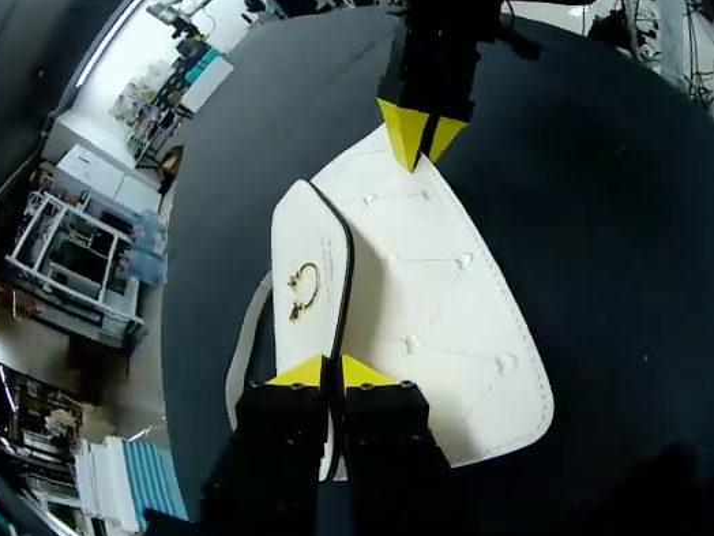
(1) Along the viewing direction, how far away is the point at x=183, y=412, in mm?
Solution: About 288 mm from the camera.
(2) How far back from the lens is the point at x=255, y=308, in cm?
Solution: 26.8 cm.
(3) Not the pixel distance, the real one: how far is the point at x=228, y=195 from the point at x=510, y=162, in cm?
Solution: roughly 40.4 cm
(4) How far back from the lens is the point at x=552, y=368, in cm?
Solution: Roughly 12.6 cm from the viewpoint.
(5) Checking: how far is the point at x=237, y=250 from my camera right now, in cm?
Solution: 34.0 cm or so.
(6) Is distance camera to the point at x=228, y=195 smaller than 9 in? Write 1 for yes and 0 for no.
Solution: 0
